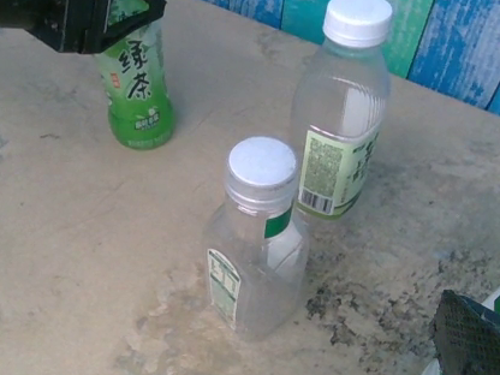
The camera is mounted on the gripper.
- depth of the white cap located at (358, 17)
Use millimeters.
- About 280 mm
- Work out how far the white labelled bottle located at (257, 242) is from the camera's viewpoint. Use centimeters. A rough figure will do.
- About 28 cm
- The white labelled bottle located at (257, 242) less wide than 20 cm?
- Yes
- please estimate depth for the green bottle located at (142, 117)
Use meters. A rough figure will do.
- About 0.45 m
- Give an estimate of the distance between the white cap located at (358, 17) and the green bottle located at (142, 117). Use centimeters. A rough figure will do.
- About 23 cm
